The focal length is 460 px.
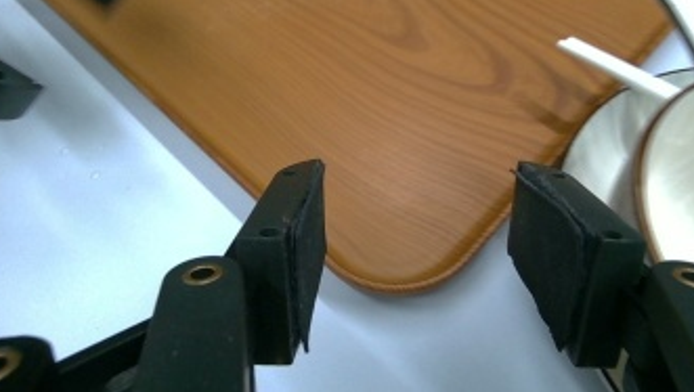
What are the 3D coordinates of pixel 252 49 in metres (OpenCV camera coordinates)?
(-0.048, -0.076, 0.235)

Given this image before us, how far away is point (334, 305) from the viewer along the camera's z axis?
166 mm

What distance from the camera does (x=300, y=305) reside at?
0.077 m

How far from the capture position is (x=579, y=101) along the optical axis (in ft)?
0.675

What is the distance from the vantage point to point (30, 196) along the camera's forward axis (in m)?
0.197

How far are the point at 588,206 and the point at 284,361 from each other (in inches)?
2.31

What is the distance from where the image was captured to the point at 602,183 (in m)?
0.168

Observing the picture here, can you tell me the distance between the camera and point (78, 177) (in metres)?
0.201

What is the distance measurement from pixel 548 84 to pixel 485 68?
0.103 feet

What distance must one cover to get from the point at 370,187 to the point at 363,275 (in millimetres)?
39

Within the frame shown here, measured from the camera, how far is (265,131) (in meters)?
0.206

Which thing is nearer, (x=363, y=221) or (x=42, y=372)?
(x=42, y=372)

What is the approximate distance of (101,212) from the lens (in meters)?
0.192

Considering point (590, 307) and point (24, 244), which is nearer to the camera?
point (590, 307)

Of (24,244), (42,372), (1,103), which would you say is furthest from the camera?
(24,244)

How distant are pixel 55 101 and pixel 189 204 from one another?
0.311 ft

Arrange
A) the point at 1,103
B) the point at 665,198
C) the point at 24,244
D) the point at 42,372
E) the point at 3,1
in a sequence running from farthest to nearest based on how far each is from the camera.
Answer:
1. the point at 3,1
2. the point at 24,244
3. the point at 1,103
4. the point at 665,198
5. the point at 42,372

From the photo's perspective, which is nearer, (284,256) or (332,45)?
(284,256)

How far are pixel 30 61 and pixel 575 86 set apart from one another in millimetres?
273

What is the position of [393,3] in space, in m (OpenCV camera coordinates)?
(0.026, -0.108, 0.250)

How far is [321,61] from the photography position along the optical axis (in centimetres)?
22.8

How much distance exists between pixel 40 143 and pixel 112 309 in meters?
0.092

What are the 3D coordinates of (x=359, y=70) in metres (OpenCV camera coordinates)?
(0.007, -0.062, 0.223)
